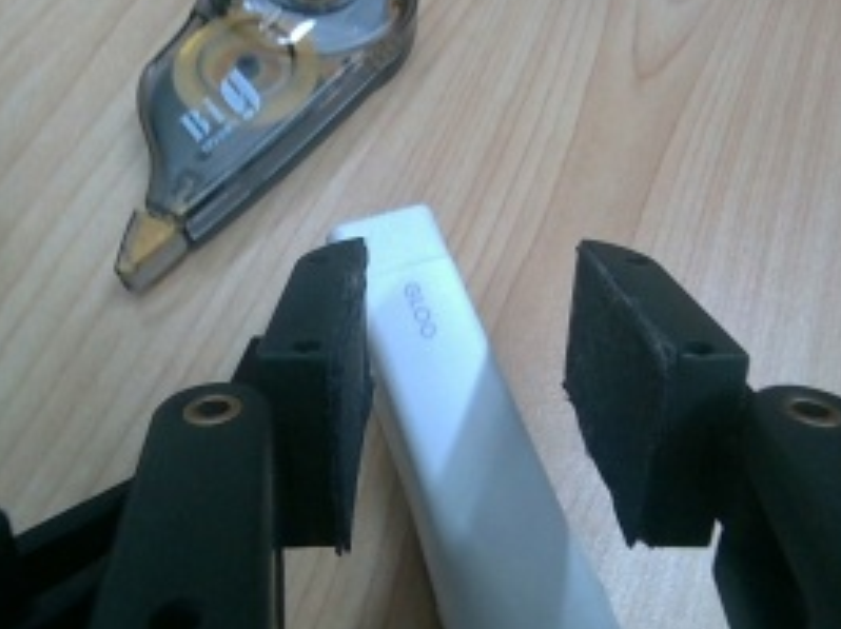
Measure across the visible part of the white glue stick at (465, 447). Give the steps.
Physical size ≈ 2.0 cm
Opposite edges: (402, 476), (521, 423)
Apparent size = sqrt((521 - 402)^2 + (476 - 423)^2) = 130 px
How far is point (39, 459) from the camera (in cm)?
11.9
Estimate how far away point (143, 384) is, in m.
0.127
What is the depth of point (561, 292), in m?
0.141
